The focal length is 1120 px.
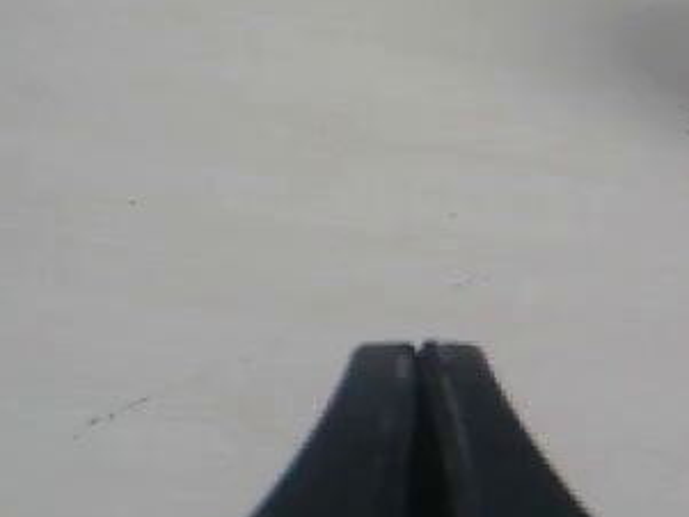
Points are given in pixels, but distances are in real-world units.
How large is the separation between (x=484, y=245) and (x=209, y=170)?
0.343 feet

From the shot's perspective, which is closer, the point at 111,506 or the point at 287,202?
the point at 111,506

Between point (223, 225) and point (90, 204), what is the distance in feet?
0.154

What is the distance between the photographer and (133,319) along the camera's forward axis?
359 mm

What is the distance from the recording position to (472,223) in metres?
0.400

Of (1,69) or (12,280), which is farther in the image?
(1,69)

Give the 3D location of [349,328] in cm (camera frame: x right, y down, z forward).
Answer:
(0.2, 2.2, 35.9)

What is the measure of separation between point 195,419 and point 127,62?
7.44 inches

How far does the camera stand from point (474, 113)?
449 millimetres

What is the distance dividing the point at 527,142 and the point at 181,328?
16.0 centimetres

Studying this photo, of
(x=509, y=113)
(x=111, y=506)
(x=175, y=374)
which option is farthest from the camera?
(x=509, y=113)

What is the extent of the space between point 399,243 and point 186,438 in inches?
4.09

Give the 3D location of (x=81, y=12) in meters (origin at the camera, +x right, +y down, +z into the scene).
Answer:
(-0.115, -0.107, 0.492)

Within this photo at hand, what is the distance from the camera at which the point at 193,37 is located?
481 millimetres

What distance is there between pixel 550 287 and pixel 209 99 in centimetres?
16.0

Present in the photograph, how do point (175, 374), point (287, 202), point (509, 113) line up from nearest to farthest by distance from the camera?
1. point (175, 374)
2. point (287, 202)
3. point (509, 113)

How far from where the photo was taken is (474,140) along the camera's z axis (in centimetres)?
43.6

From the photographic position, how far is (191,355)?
0.349m

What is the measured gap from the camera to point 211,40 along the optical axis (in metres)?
0.482

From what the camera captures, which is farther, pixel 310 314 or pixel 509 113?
pixel 509 113

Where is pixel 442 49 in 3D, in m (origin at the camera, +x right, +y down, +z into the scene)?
(0.043, -0.091, 0.485)

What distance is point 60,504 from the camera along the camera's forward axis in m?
0.311

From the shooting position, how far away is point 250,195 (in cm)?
40.6
